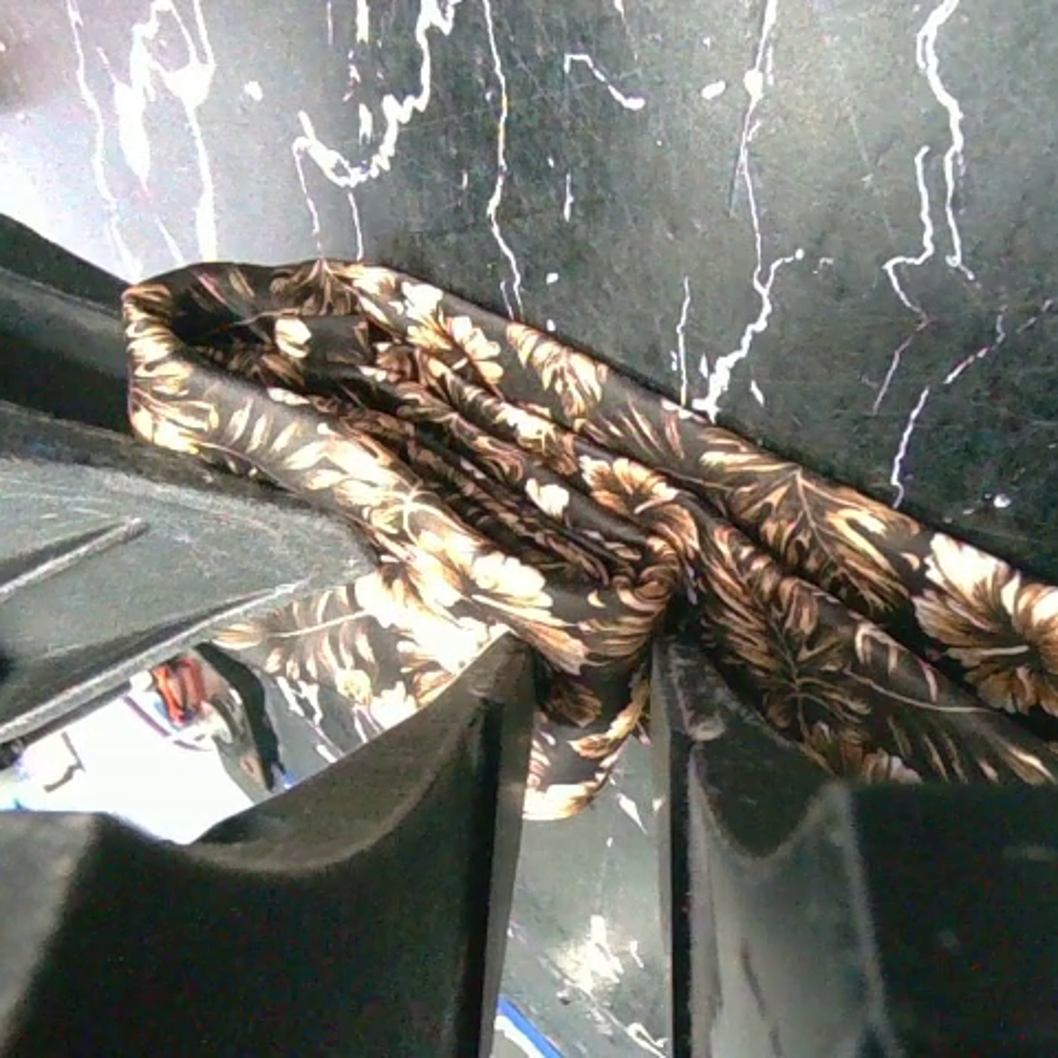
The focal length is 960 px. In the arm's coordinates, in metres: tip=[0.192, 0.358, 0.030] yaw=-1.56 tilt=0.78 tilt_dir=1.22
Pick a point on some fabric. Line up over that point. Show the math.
Fabric: at (576, 516)
Where the gripper would land: (588, 651)
Offset right in the picture ≈ -0.006 m
Offset up in the picture ≈ 0.021 m
Picture right, in the arm's axes = (cos(yaw), sin(yaw)) = (cos(-1.56), sin(-1.56)) = (0.011, -1.000)
Picture up, in the arm's axes = (-sin(yaw), cos(yaw)) = (1.000, 0.011)
Move = offset right · picture right + offset up · picture up = -0.006 · (0.011, -1.000) + 0.021 · (1.000, 0.011) = (0.021, 0.006) m
Target = tip + move = (0.192, 0.358) + (0.021, 0.006) = (0.213, 0.364) m
Distance to move = √(0.021² + 0.006²) = 0.022 m
Lined up before the move (within 0.02 m)? 0.022 ≥ 0.02, so no
